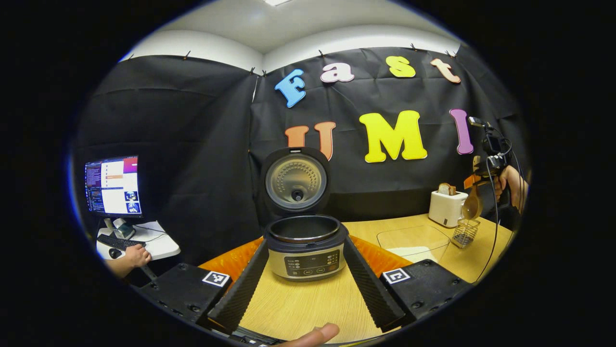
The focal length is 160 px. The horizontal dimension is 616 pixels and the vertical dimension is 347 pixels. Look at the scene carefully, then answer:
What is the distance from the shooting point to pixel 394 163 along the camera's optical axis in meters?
0.65

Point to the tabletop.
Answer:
(298, 303)

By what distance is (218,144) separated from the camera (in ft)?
2.71

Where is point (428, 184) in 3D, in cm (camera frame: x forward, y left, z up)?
(57.7, -59.4, -5.5)

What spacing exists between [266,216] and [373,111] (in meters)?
0.96

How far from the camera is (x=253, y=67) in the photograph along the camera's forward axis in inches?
38.63

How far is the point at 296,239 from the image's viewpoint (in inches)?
11.62

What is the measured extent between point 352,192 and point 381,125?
0.42 m

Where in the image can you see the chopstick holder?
(465, 233)

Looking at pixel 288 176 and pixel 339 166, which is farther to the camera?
pixel 339 166

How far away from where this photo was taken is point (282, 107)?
3.078 feet

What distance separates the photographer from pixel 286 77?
90.9 cm

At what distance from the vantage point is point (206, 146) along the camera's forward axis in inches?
30.29

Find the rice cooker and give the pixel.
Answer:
[306,246]

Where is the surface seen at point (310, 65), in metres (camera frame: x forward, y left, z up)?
(0.831, -0.020, 0.898)

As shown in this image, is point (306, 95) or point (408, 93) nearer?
point (408, 93)

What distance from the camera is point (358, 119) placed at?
2.340 ft

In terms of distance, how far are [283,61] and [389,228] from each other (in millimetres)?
1554

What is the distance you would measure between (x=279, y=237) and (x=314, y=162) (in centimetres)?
25.6

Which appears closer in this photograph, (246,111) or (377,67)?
(377,67)

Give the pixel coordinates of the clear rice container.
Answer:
(415, 239)
